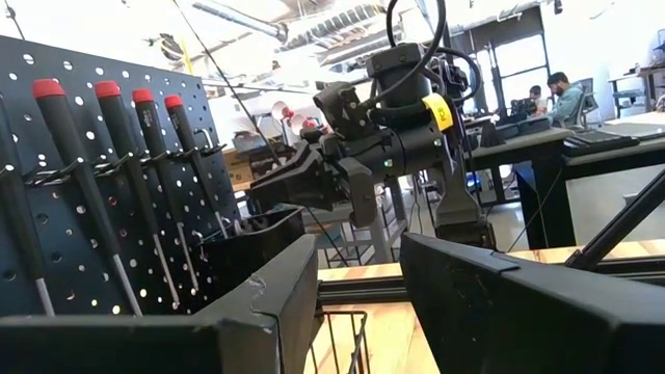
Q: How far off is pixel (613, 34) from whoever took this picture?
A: Approximately 356.6 cm
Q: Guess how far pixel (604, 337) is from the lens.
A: Approximately 3.9 cm
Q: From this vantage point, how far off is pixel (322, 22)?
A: Approximately 392.3 cm
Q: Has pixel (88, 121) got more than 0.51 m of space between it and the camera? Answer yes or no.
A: No
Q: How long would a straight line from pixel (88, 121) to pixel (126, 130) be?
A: Approximately 2.2 cm
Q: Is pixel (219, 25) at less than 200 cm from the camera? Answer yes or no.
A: No
